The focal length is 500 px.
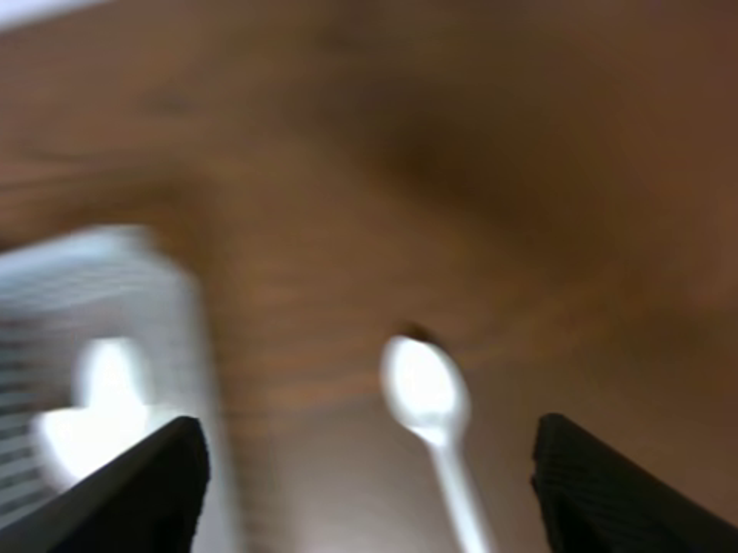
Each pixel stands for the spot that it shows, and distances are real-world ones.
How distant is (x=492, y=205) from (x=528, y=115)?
6.9 cm

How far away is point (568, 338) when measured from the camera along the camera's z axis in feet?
1.05

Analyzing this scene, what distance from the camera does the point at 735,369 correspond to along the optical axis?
31.1 centimetres

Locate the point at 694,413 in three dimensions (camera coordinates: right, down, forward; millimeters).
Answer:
(200, 85, 308)

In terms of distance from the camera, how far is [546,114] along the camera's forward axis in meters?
0.34

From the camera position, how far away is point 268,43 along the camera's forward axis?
1.194ft

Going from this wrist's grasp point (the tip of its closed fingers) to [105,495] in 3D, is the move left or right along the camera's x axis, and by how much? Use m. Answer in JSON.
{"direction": "left", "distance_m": 0.032}

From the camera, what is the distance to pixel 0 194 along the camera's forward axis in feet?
1.18

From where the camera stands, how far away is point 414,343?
1.064ft

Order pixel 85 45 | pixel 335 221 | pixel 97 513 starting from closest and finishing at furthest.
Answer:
1. pixel 97 513
2. pixel 335 221
3. pixel 85 45

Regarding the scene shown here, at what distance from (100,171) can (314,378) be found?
0.22 meters

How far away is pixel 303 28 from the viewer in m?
0.36

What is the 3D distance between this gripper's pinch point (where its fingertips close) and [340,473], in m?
0.24

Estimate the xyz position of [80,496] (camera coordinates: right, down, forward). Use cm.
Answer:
(-3.7, 2.8, 6.2)

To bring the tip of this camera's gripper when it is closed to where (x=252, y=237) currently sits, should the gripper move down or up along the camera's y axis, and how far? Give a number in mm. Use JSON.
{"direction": "up", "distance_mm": 61}

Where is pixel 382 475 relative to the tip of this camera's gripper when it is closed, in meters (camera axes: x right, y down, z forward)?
(0.010, 0.091, 0.219)

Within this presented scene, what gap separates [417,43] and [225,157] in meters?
0.16

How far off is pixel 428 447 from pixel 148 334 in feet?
0.65

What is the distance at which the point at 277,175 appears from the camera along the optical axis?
348mm

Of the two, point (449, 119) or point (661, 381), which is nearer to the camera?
point (661, 381)

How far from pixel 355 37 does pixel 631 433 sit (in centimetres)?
32.5

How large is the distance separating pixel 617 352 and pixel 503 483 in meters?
0.11

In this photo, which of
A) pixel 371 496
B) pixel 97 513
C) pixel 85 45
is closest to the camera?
pixel 97 513

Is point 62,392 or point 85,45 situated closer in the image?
point 62,392

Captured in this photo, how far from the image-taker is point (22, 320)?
0.31 meters

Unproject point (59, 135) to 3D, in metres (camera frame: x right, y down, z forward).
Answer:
(-0.230, -0.104, 0.363)
